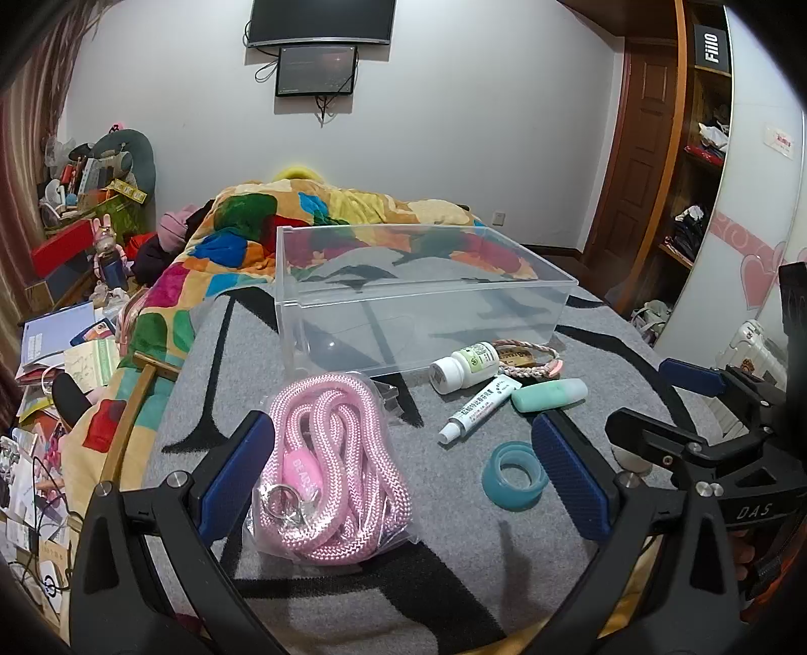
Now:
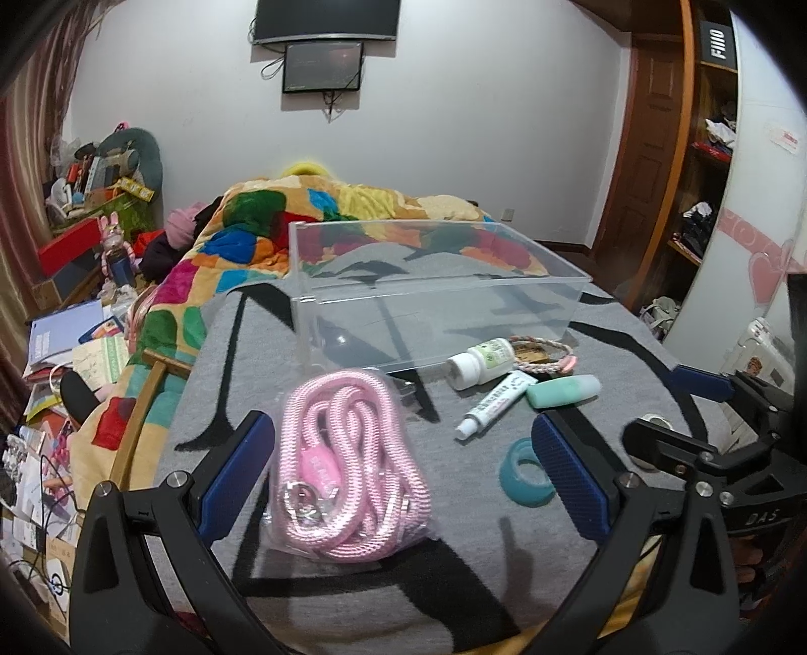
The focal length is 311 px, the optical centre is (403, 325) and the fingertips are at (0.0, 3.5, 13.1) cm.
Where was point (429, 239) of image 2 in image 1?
[419, 243]
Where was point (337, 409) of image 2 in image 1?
[319, 413]
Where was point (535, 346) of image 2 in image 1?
[521, 350]
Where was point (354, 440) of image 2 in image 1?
[336, 443]
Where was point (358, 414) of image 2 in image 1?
[341, 418]
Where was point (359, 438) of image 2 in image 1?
[342, 442]
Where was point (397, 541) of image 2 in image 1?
[376, 544]
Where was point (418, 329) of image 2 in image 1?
[403, 333]
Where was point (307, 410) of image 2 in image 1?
[291, 414]
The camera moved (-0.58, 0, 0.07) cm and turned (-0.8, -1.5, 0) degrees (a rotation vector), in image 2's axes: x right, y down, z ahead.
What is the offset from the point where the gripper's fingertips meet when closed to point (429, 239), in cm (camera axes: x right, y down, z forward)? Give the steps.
Same point in image 1: (419, 243)
Lens distortion: small
Corrected for the turn = (419, 243) rotated by (0.8, 1.5, 0) degrees = (427, 238)
Disparity in x = 427 - 429 = -2 px, too small to triangulate
Estimated depth ~ 34.6 cm
Right of the camera ~ 2.9 cm
Down from the camera ~ -10.0 cm
Offset = (right, down, depth) - fingertips = (2.9, -10.0, 34.6) - (0.0, 3.5, 13.1) = (2.9, -13.5, 21.5) cm
If I closed now, would that point be between the fingertips? no
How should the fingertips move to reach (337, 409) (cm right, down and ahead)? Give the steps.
Same point in image 1: (319, 413)
Lens distortion: small
Corrected for the turn = (319, 413) rotated by (0.8, 1.5, 0) degrees = (328, 408)
Disparity in x = 328 - 337 = -9 px, too small to triangulate
Estimated depth ~ 17.3 cm
Right of the camera ~ -3.9 cm
Down from the camera ~ 4.9 cm
Offset = (right, down, depth) - fingertips = (-3.9, 4.9, 17.3) - (0.0, 3.5, 13.1) = (-3.9, 1.4, 4.2) cm
If I closed now, would that point be between the fingertips? no
